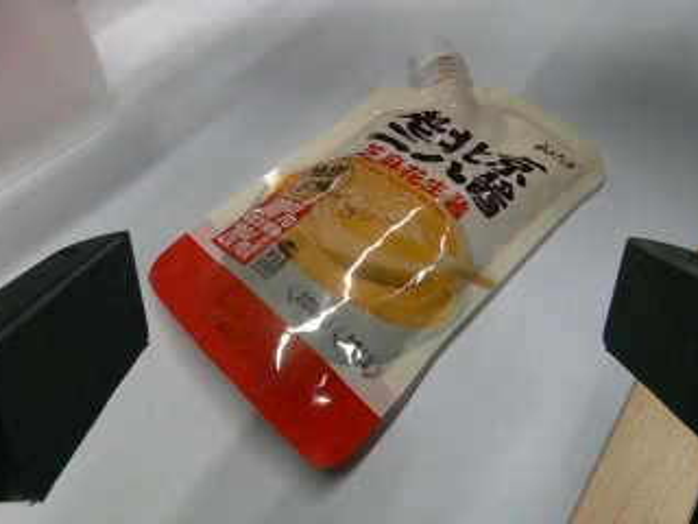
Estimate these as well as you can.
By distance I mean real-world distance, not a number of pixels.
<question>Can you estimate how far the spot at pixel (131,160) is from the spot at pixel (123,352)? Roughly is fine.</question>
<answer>Roughly 13 centimetres in a straight line.</answer>
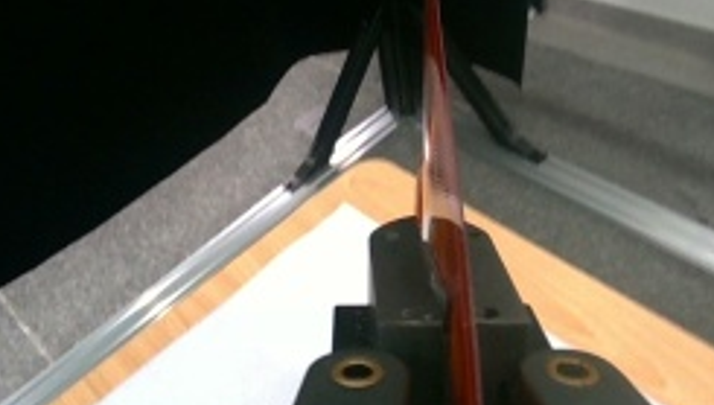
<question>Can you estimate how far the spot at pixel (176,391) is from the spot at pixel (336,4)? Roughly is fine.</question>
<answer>Roughly 124 centimetres in a straight line.</answer>
